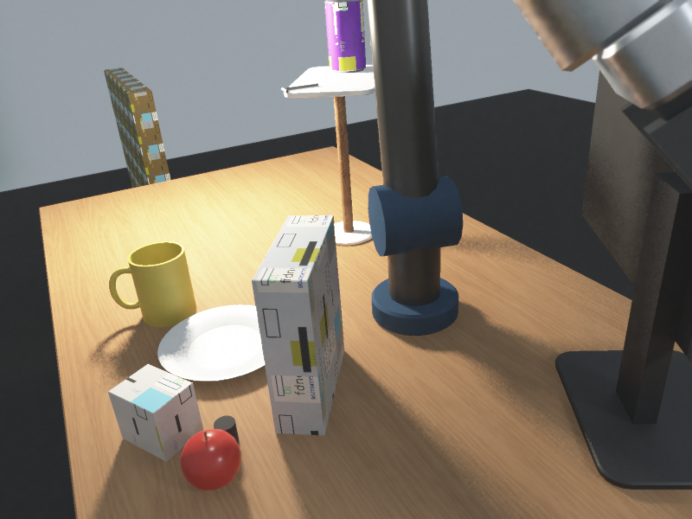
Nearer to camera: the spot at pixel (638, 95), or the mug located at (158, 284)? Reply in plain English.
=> That would be the spot at pixel (638, 95).
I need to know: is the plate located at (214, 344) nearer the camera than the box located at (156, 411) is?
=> no
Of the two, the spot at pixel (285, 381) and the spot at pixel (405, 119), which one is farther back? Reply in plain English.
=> The spot at pixel (405, 119) is the more distant one.
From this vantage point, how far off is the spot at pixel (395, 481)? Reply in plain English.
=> 615 millimetres or so.
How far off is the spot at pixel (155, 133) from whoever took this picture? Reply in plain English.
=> I'd say 2290 millimetres.
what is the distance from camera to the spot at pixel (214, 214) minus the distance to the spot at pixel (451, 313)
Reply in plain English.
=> It's 456 millimetres deeper.
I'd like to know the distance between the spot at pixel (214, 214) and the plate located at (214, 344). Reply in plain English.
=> Looks like 515 millimetres.
